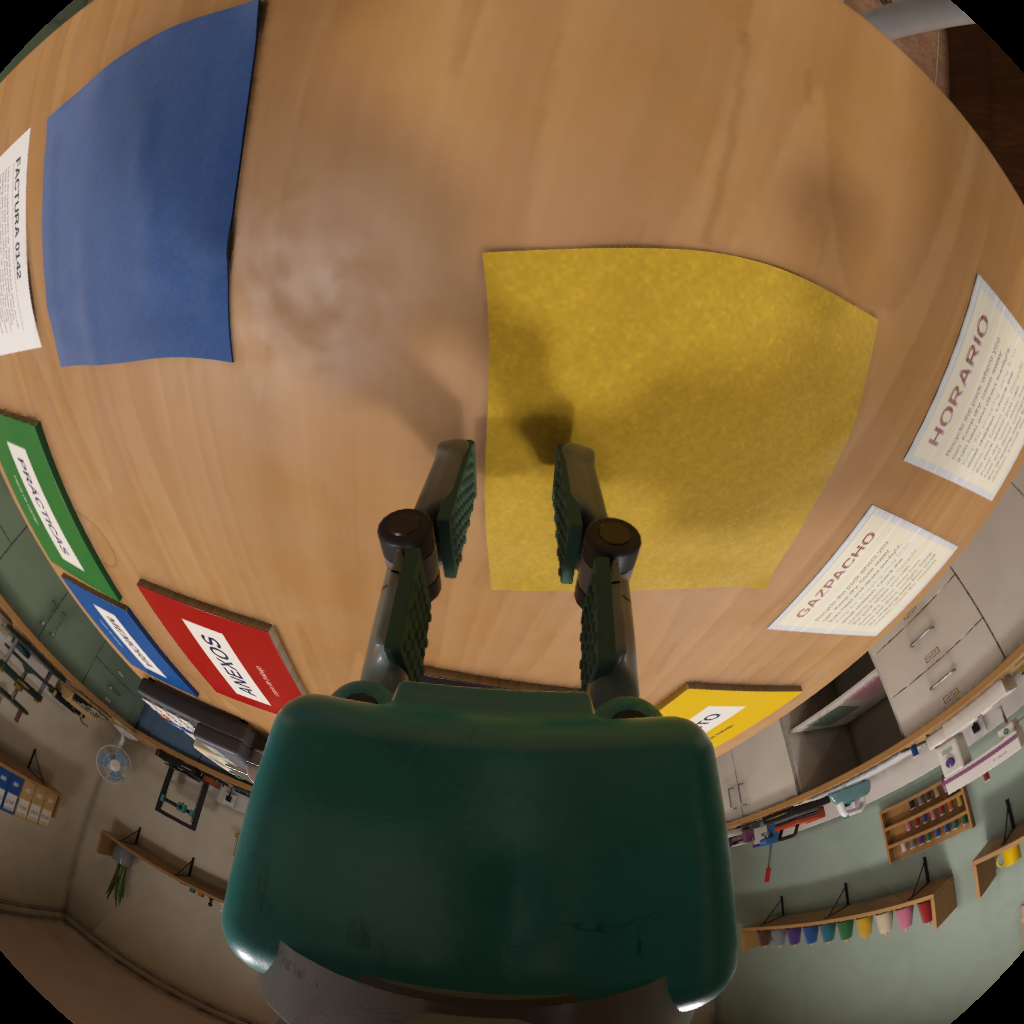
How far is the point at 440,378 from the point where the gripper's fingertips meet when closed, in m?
0.05

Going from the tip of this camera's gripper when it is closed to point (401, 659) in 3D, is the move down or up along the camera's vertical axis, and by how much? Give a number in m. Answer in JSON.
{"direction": "down", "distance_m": 0.037}

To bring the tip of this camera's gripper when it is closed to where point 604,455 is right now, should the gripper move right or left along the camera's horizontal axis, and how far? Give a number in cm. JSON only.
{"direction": "right", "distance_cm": 3.6}

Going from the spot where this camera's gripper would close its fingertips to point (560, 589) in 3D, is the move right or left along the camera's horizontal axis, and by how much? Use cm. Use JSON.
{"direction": "right", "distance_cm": 2.5}

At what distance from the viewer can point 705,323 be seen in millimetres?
119

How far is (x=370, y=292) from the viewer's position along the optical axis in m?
0.12

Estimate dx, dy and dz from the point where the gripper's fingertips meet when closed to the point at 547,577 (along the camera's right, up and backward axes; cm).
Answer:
(1.7, -3.9, -6.6)

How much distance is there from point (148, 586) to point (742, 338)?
1.403 ft

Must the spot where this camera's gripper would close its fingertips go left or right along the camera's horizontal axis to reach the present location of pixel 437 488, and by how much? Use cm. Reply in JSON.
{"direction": "left", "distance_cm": 2.2}

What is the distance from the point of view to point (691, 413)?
14.2 centimetres

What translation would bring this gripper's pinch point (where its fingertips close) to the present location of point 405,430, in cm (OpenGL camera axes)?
(-4.2, 2.6, -1.8)

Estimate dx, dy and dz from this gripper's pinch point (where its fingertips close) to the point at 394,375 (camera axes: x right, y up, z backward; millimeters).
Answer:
(-44, 44, -4)

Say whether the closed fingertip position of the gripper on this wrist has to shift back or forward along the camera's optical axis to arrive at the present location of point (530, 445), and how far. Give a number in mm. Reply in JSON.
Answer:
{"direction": "forward", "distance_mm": 19}

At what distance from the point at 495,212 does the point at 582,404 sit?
0.243 ft

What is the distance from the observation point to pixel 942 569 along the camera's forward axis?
0.637 ft

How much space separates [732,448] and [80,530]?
472mm

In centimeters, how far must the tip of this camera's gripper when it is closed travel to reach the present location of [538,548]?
6.0

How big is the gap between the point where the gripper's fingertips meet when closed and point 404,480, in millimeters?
58

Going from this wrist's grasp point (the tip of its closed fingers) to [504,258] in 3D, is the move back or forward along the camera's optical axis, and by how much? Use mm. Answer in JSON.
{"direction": "back", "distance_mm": 26}

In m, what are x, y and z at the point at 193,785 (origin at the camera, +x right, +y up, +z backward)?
(-2.079, -1.785, -1.636)
